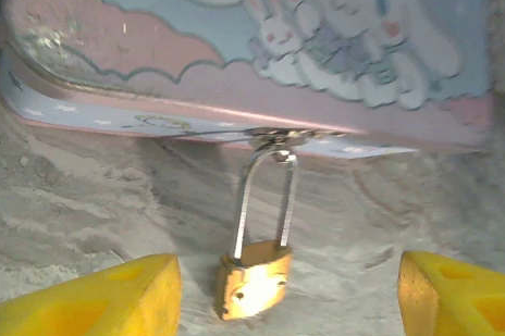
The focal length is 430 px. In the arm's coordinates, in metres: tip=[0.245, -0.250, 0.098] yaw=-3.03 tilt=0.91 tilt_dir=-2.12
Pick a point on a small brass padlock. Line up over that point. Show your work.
Small brass padlock: at (253, 272)
Spot straight below the gripper: (146, 250)
Error right in the picture ≈ 0.034 m
Error up in the picture ≈ -0.008 m
Picture right, in the arm's axes = (cos(yaw), sin(yaw)) = (cos(-3.03), sin(-3.03)) = (-0.994, -0.111)
Picture up, in the arm's axes = (-sin(yaw), cos(yaw)) = (0.111, -0.994)
Move = error right × picture right + error up × picture up = 0.034 × (-0.994, -0.111) + (-0.008) × (0.111, -0.994) = (-0.035, 0.004) m
Target = tip + move = (0.245, -0.250) + (-0.035, 0.004) = (0.210, -0.246) m
Distance to move = √((-0.035)² + 0.004²) = 0.035 m
Already lined up (within 0.02 m)? 0.035 ≥ 0.02, so no
